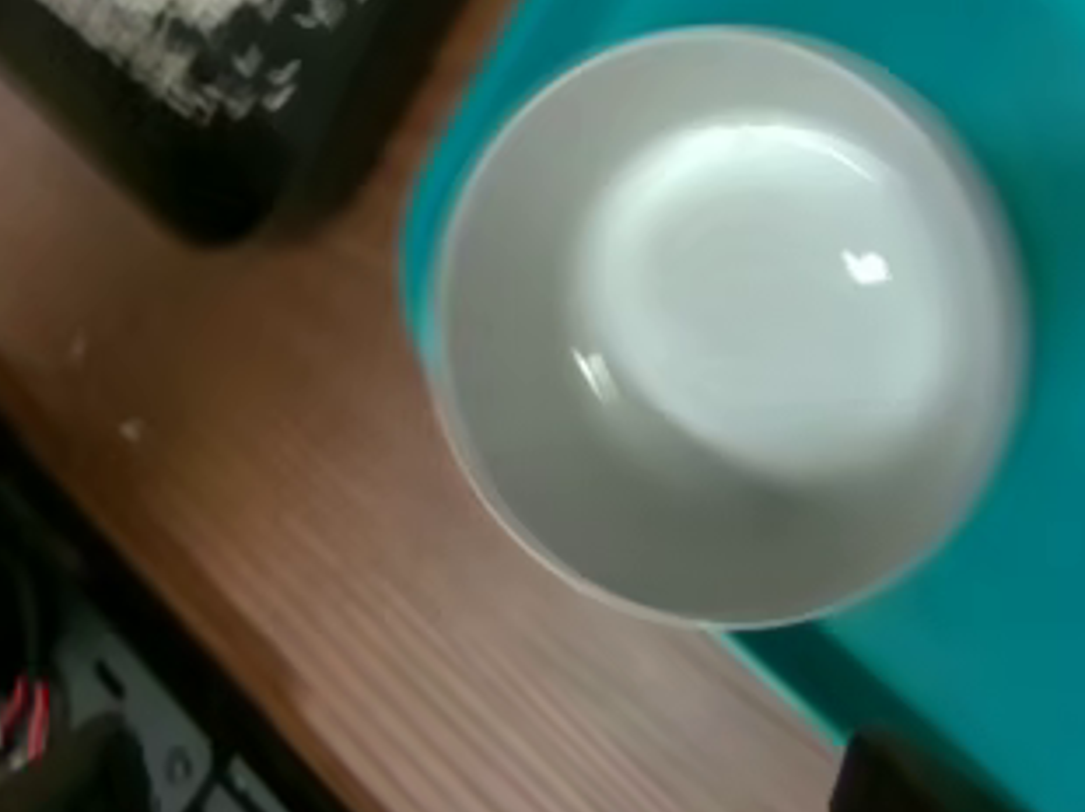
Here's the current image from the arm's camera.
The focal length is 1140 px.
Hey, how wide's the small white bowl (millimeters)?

Approx. 123 mm.

